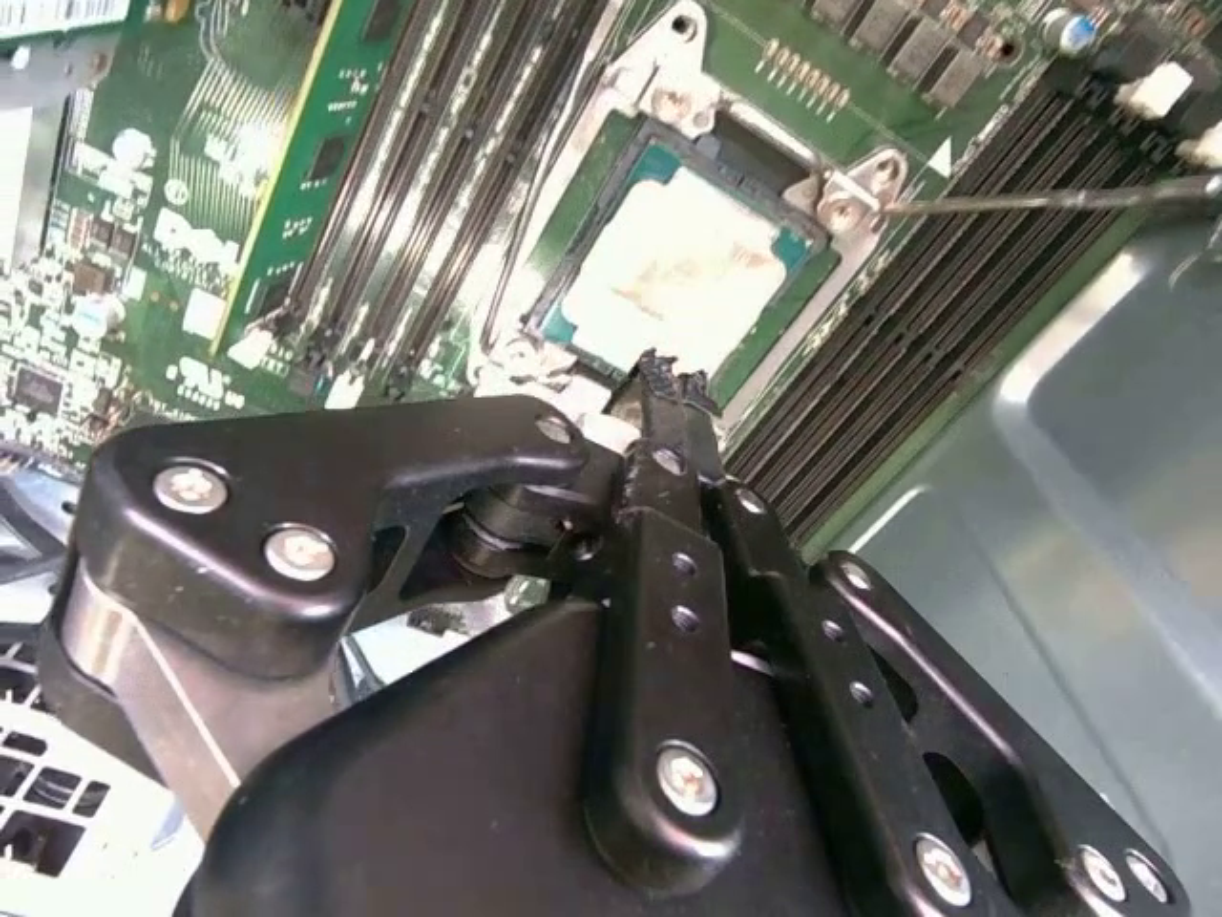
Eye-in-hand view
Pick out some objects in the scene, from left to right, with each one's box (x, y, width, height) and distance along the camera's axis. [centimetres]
green motherboard: [0, 0, 1140, 464], 17.5 cm
black memory slot: [330, 0, 170, 338], 16.4 cm
black memory slot: [369, 0, 181, 348], 16.0 cm
black memory slot: [391, 0, 214, 378], 16.5 cm
black memory slot: [729, 69, 445, 474], 19.4 cm

